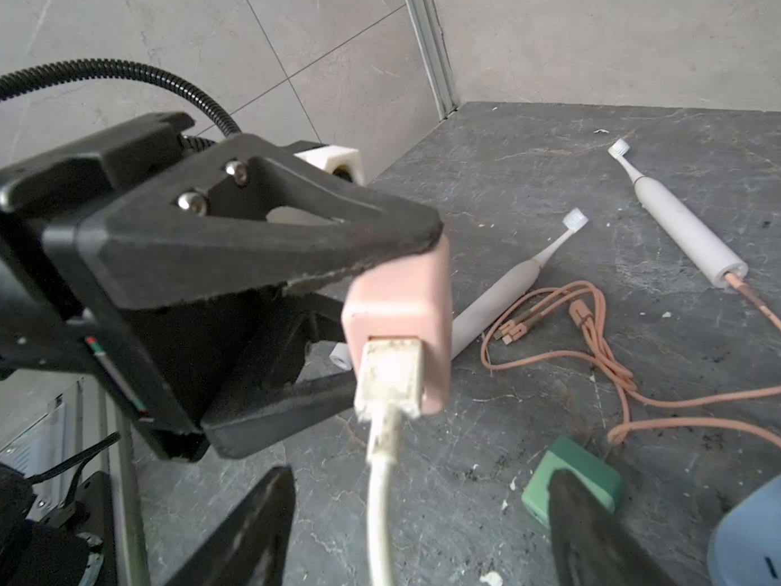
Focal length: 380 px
**Question:** If a depth cutoff kept only the closer of the slim white cylindrical toothbrush @ <704, 248> and the pink plug adapter @ <398, 305>, would the slim white cylindrical toothbrush @ <704, 248> be cut out?
**Answer:** yes

**Question:** Moving at the same steady speed straight from the camera, which could the gripper reach first, the slim white cylindrical toothbrush @ <704, 248> or the pink plug adapter @ <398, 305>?
**Answer:** the pink plug adapter

**Question:** Is the slim white cylindrical toothbrush @ <704, 248> neither left of the centre nor in the exact middle of the photo?
**Answer:** yes

**Question:** Does nudging the slim white cylindrical toothbrush @ <704, 248> toward the right edge of the picture mean closing in on the pink plug adapter @ <398, 305> sideways?
**Answer:** no

